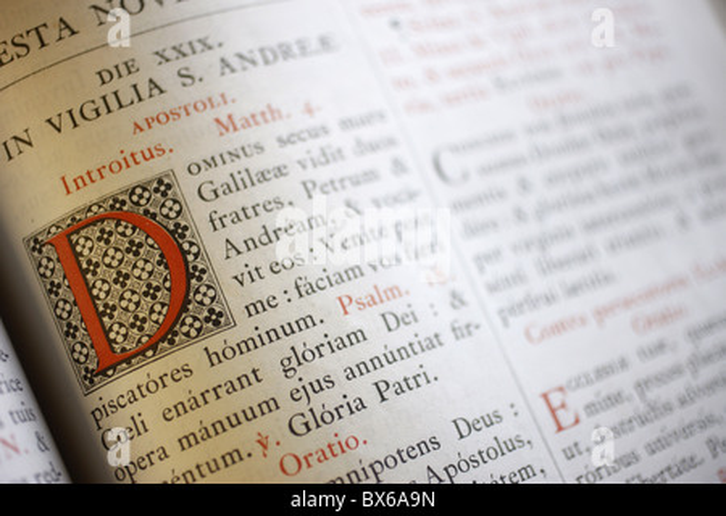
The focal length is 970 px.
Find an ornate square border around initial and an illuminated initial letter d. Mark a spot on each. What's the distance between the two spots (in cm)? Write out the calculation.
Ornate square border around initial: pixel (128, 281), depth ≈ 16.6 cm
Illuminated initial letter d: pixel (86, 295), depth ≈ 16.7 cm
Offset in the image plane ≈ 0.8 cm
Depth offset = 16.7 - 16.6 = 0.1 cm
Straight-line distance = √(offset in the image plane² + depth offset²) = √(0.8² + 0.1²) = 0.8 cm
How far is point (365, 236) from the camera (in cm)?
17.5
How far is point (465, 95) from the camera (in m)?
0.197
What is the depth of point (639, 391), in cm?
18.5
